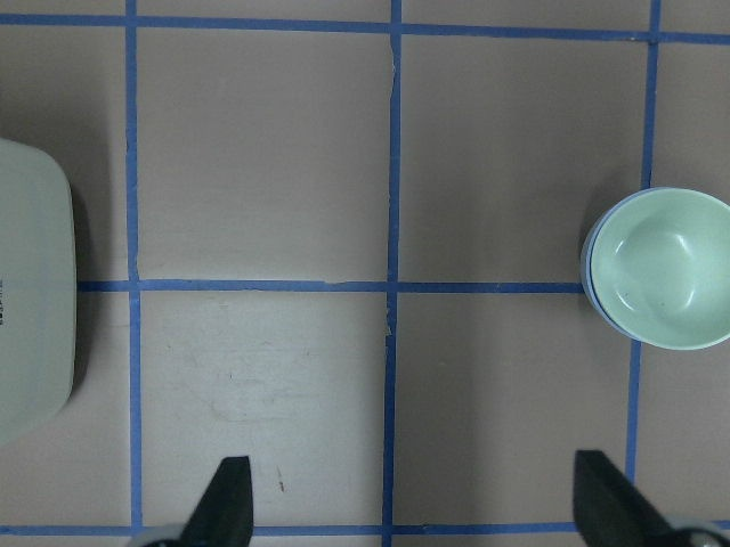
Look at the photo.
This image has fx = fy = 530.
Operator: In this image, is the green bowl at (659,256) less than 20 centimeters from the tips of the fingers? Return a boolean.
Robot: false
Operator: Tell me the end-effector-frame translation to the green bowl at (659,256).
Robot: 26.0 centimeters to the right, 3.6 centimeters up, 34.7 centimeters forward
